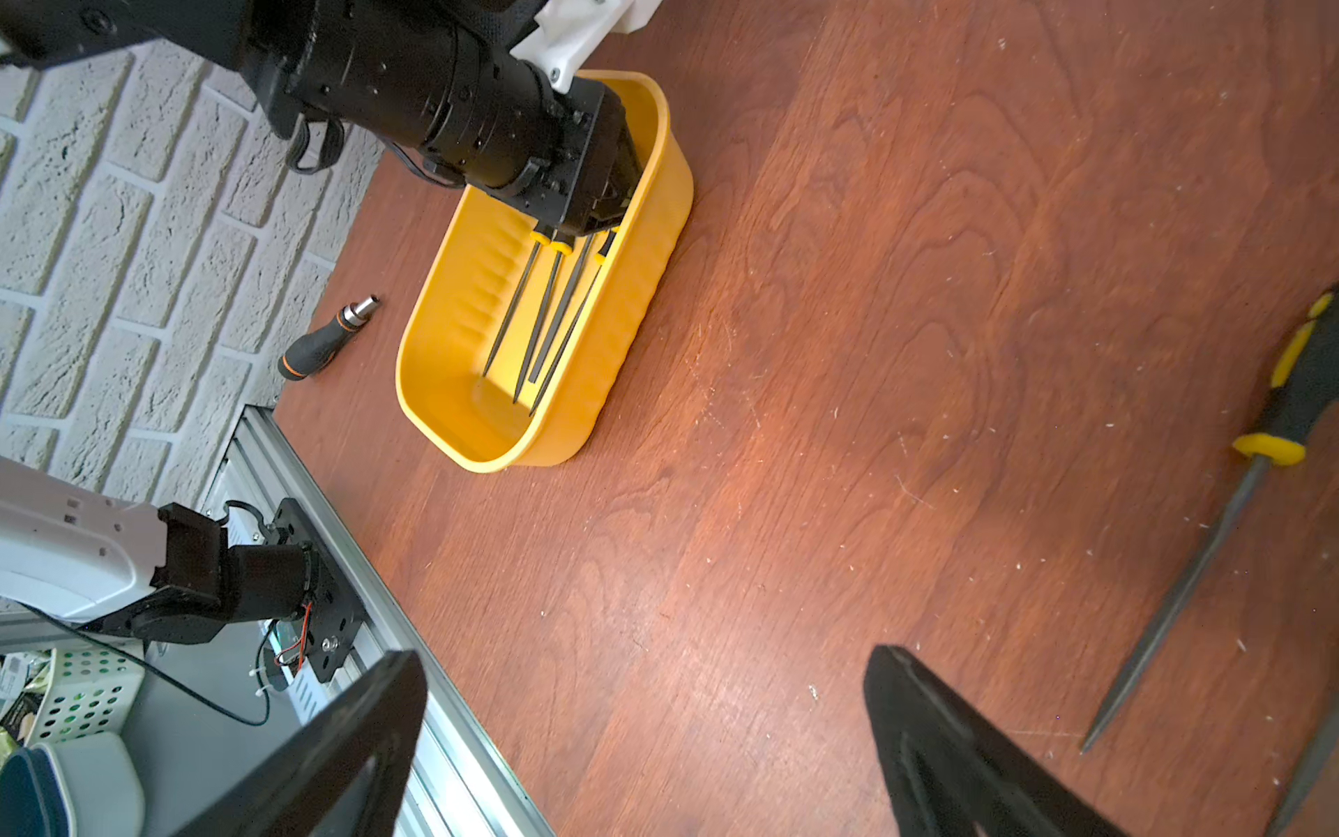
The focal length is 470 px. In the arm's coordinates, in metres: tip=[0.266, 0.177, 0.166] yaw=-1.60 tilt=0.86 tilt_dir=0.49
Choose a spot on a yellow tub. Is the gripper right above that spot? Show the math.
Yellow tub: at (457, 405)
Where the gripper would land: (814, 602)
Gap right in the picture ~ -0.251 m
Gap up in the picture ~ 0.120 m
Picture right, in the arm's axes = (cos(yaw), sin(yaw)) = (cos(-1.60), sin(-1.60)) = (-0.029, -1.000)
Picture up, in the arm's axes = (-sin(yaw), cos(yaw)) = (1.000, -0.029)
Move = gap right * picture right + gap up * picture up = -0.251 * (-0.029, -1.000) + 0.120 * (1.000, -0.029) = (0.127, 0.248) m
Goal = tip + move = (0.266, 0.177) + (0.127, 0.248) = (0.393, 0.425) m
Distance to move = sqrt(0.127**2 + 0.248**2) = 0.279 m
Lined up (within 0.02 m)? 0.279 >= 0.02, so no
